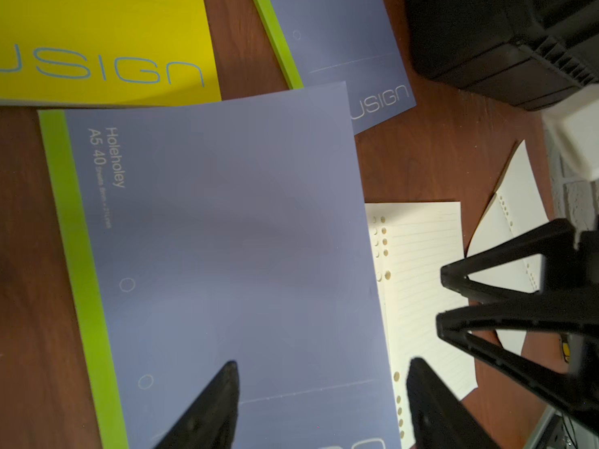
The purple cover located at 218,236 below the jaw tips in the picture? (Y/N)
N
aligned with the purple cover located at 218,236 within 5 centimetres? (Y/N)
N
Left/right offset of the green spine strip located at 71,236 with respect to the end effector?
Left 12.3 centimetres
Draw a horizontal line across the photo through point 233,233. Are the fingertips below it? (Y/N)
Y
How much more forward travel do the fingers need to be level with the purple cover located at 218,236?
Roughly 8.1 centimetres
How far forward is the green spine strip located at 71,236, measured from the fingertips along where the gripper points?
Roughly 4.9 centimetres
